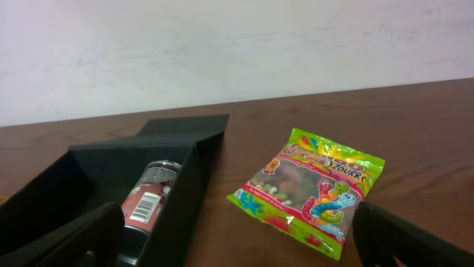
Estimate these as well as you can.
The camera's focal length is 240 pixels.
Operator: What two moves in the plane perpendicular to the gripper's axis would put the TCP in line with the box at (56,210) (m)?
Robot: The gripper should go 0.237 m to the left and 0.154 m down.
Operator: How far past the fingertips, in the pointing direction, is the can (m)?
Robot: 0.136 m in the pointing direction.
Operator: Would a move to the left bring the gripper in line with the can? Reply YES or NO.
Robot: YES.
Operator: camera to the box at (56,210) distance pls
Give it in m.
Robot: About 0.316 m.
